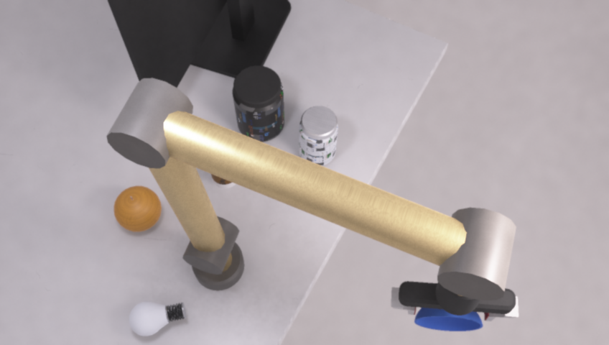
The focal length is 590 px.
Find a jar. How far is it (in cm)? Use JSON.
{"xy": [258, 103], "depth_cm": 94.9}
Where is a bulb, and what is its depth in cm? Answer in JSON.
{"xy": [154, 316], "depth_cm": 85.9}
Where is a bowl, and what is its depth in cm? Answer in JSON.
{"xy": [447, 321], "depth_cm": 80.3}
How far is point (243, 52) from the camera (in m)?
1.14
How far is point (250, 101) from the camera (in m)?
0.95
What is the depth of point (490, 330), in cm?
173.5
